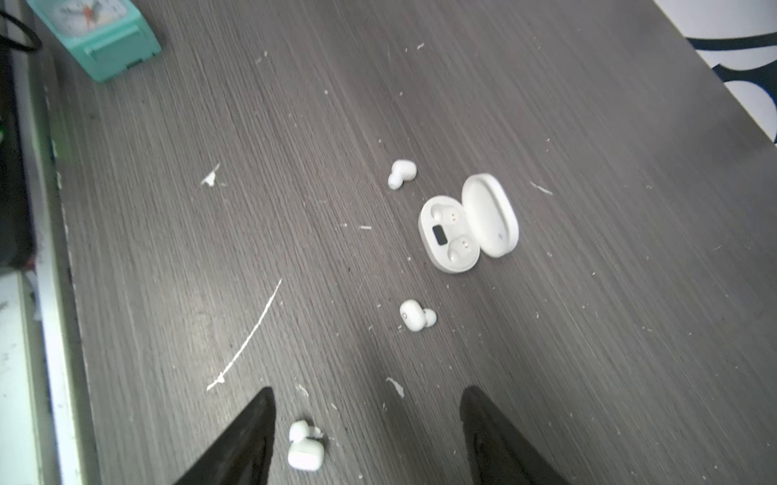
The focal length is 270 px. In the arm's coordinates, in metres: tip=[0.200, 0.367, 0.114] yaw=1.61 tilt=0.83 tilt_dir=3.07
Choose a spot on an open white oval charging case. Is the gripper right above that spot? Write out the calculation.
Open white oval charging case: at (447, 235)
Spot straight below the gripper: (351, 377)
Gap right in the picture ≈ 0.072 m
Gap up in the picture ≈ 0.095 m
Picture right, in the arm's axes = (cos(yaw), sin(yaw)) = (cos(1.61), sin(1.61)) = (-0.039, 0.999)
Picture up, in the arm's axes = (-sin(yaw), cos(yaw)) = (-0.999, -0.039)
Move = gap right × picture right + gap up × picture up = 0.072 × (-0.039, 0.999) + 0.095 × (-0.999, -0.039) = (-0.098, 0.068) m
New position = tip + move = (0.200, 0.367) + (-0.098, 0.068) = (0.102, 0.435) m
Length of the move = √((-0.098)² + 0.068²) = 0.119 m
Lined up (within 0.02 m)? 0.119 ≥ 0.02, so no
